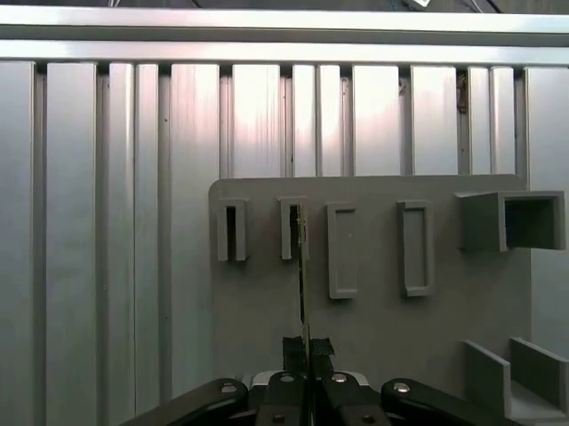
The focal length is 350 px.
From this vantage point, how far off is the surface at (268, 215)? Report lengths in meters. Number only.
0.22
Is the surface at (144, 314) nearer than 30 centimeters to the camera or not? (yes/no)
yes
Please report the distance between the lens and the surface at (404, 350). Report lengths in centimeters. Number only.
22
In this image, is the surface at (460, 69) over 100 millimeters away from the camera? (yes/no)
yes
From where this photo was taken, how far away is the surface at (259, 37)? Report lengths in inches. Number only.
9
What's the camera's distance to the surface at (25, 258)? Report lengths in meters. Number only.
0.22
